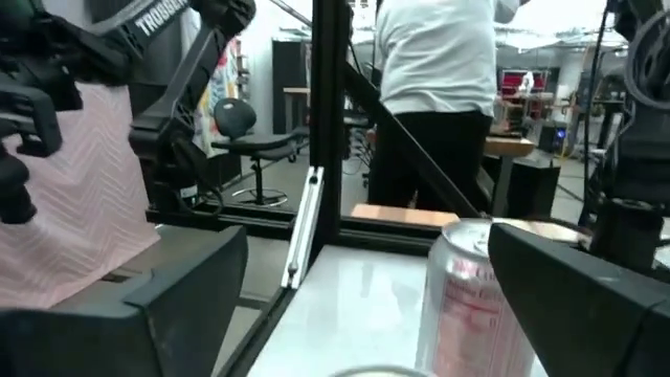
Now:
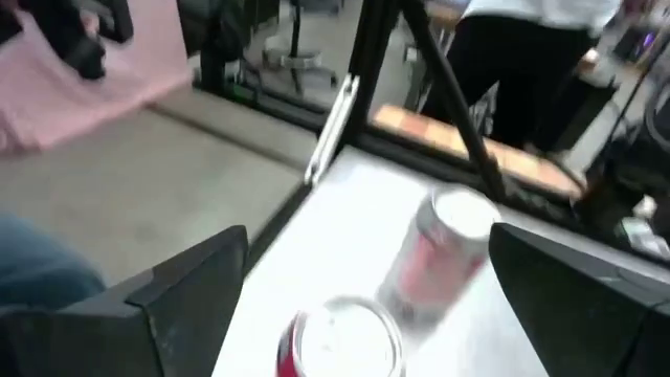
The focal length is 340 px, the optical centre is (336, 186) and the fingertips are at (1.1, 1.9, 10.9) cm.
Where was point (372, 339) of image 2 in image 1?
out of view
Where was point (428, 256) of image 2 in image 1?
[466, 314]
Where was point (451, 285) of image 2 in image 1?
[502, 349]
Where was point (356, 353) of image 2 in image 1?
out of view
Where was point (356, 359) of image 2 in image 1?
out of view
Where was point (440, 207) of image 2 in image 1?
[455, 240]
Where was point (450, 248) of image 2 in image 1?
[491, 288]
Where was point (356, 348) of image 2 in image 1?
out of view
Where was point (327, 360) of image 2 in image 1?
out of view
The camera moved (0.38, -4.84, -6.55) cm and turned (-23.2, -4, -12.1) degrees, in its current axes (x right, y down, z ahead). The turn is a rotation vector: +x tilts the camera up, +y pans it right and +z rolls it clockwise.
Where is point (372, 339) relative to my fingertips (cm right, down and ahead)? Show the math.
Same point in image 1: out of view, so can't triangulate
Depth: about 16.8 cm
Right of the camera = (x - centre x) * depth / focal length = (372 - 336) * 16.8 / 340 = 1.8 cm
Down from the camera = (y - centre y) * depth / focal length = (339 - 186) * 16.8 / 340 = 7.6 cm
From the fingertips = (right, down, depth) - fingertips = (1.8, 7.6, 16.8) - (1.1, 1.9, 10.9) = (0.7, 5.7, 5.9) cm
Between the fingers? no
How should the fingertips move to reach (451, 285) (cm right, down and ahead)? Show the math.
Same point in image 1: (502, 349)
Lens distortion: small
Corrected for the turn = (502, 349) rotated by (23.2, 4, 12.1) degrees = (490, 234)
Shift in y = 234 - 285 = -51 px
Pixels from centre = 234 - 186 = 48 px
Depth = (focal length * move down - pixels from centre * move ahead) / shift = (340 * (-4.84) - 48 * (-6.55)) / (-51) = (-1645.6 - (-314.4)) / (-51) = -1331.2 / (-51) = 26.1 cm
Right of the camera = (x - centre x) * depth / focal length = (451 - 336) * 26.1 / 340 = 8.8 cm
Down from the camera = (y - centre y) * depth / focal length = (285 - 186) * 26.1 / 340 = 7.6 cm
From the fingertips = (right, down, depth) - fingertips = (8.8, 7.6, 26.1) - (1.1, 1.9, 10.9) = (7.7, 5.7, 15.2) cm
Between the fingers? no
